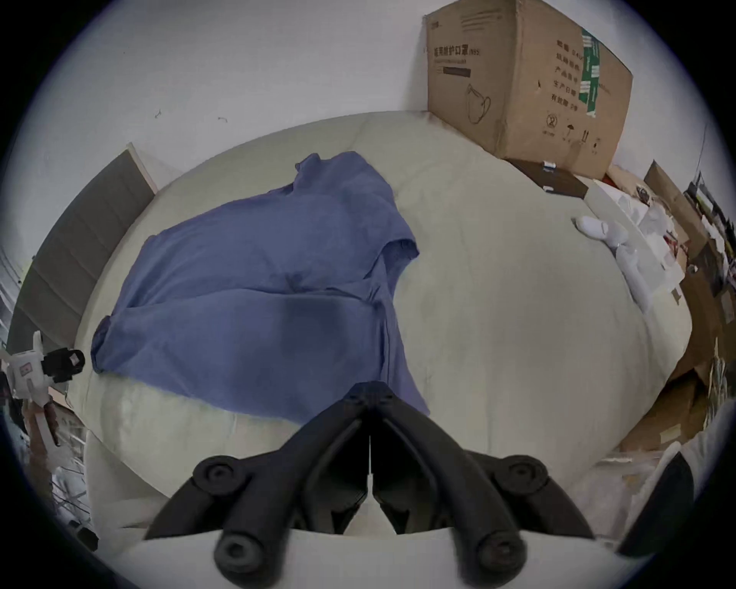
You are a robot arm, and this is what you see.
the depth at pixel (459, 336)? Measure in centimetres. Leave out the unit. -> 18.8
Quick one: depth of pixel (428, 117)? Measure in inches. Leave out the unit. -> 25.1
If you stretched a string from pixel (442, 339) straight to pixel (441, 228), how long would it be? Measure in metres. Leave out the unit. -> 0.153
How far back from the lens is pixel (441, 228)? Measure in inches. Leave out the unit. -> 10.5
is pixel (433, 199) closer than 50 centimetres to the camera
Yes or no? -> yes
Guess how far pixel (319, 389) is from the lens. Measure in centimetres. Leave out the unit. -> 16.4
